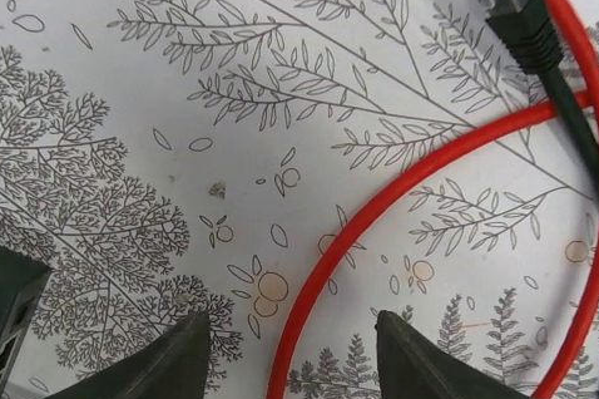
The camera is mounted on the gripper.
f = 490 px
Should someone behind the camera, looking the same way, grab the cloth at (147, 67) with their left or right hand if they want to reach across their body? right
If the image is rotated 180 degrees, which side of the port at (6, 336) does the plug at (519, 16) end up on: left or right? left
In standard image coordinates, is the x value of the port at (6, 336) greater than half the image width? no
